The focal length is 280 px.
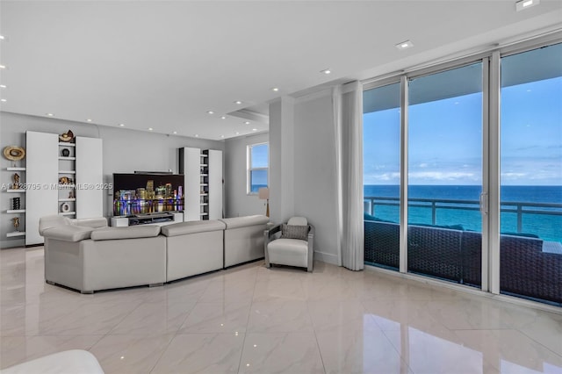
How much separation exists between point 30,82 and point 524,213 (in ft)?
21.8

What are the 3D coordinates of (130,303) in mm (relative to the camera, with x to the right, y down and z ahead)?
(-1748, 1350, 3234)

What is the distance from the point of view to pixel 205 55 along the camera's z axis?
123 inches

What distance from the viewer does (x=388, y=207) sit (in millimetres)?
4383

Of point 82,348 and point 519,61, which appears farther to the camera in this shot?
point 519,61

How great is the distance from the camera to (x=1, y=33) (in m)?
2.65

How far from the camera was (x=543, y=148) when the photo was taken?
10.3 feet

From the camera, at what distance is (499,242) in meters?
3.31

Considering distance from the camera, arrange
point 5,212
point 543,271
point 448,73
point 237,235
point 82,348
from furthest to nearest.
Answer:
point 5,212 → point 237,235 → point 448,73 → point 543,271 → point 82,348

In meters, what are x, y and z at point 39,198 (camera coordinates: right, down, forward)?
(-5.30, 0.26, 6.11)

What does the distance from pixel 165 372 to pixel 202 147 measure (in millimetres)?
7956

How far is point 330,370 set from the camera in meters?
2.04

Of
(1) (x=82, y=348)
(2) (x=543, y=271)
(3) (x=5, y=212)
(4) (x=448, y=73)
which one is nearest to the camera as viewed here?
(1) (x=82, y=348)

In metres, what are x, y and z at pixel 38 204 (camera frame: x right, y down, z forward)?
(-5.31, 0.37, 6.10)

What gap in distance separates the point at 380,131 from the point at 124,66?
373 cm

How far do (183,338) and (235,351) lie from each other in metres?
0.54

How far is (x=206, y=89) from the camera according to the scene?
4254 mm

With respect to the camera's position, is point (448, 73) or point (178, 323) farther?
point (448, 73)

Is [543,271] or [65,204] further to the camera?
[65,204]

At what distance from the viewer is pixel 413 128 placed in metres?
4.12

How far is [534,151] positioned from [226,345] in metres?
3.89

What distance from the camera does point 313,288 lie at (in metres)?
3.72

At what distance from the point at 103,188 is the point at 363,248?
652cm
